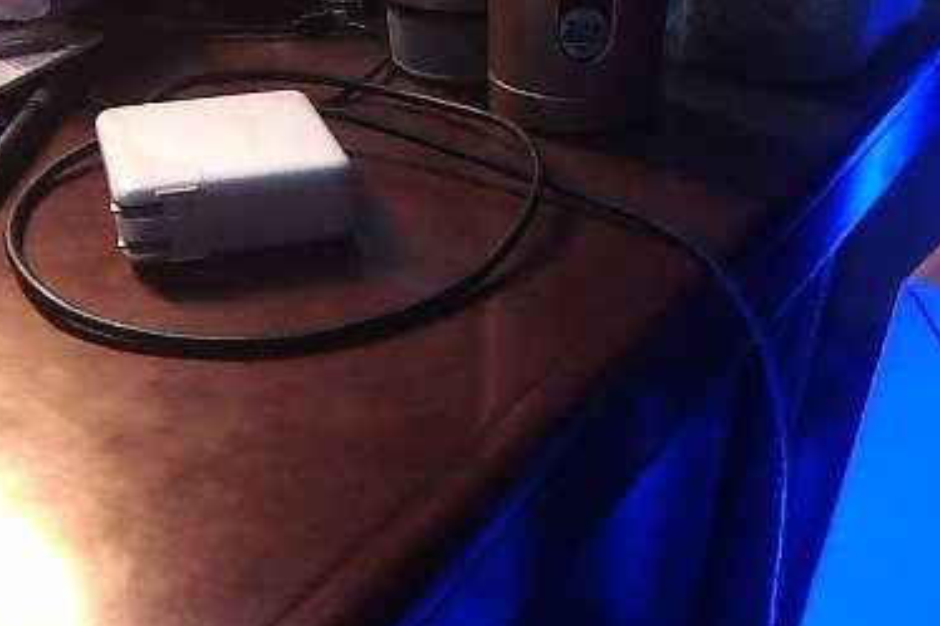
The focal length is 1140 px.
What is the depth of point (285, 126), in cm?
40.8
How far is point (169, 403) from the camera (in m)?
0.321
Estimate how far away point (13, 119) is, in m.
0.474
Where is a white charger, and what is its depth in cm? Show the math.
Position in the image: (209, 174)
Edge pixels: (113, 188), (347, 161)
Size in the image = sqrt((347 - 113)**2 + (188 - 161)**2) = 236 px
True size ~ 7.7 cm
Depth = focal length * true size / size in the image = 1140 * 7.7 / 236 = 37.2 cm
